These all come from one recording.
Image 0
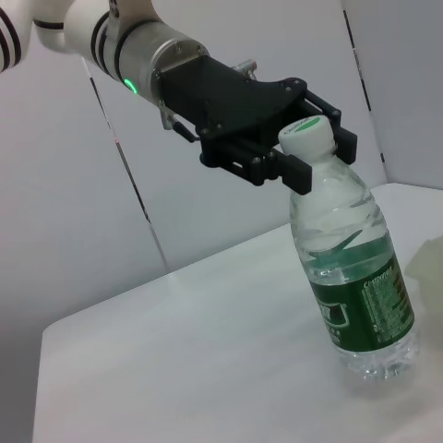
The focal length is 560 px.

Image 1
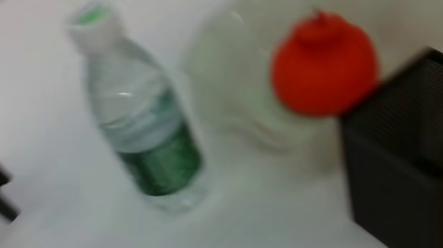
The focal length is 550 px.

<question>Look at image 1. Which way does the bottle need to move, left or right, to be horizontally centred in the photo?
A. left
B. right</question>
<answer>B</answer>
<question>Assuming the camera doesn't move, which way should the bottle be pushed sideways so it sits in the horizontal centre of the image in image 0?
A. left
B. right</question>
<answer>A</answer>
